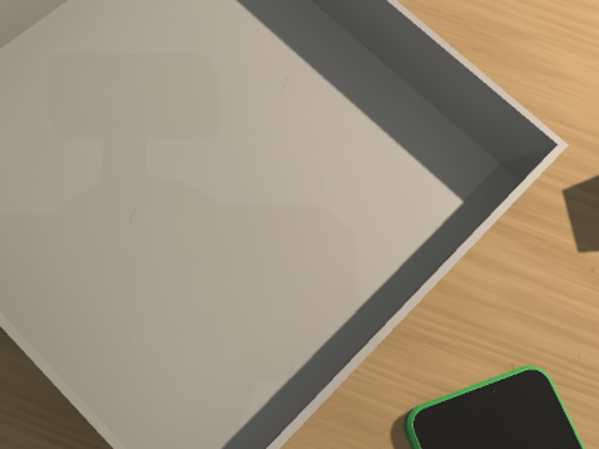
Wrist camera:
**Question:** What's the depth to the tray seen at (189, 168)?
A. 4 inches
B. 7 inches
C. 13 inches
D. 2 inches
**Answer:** C

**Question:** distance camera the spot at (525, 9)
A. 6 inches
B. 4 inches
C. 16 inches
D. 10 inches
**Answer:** C

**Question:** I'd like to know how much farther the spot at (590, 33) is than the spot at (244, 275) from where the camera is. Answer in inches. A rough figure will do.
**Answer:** 3 inches

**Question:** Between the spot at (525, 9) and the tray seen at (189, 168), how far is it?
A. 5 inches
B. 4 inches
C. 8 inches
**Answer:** C

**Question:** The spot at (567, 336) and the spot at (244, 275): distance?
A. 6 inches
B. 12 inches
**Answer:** A

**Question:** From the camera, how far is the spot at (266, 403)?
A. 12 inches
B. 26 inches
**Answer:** A

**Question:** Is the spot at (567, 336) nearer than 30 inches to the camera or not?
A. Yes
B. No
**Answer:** A

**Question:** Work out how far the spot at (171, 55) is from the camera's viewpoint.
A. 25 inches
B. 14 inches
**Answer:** B

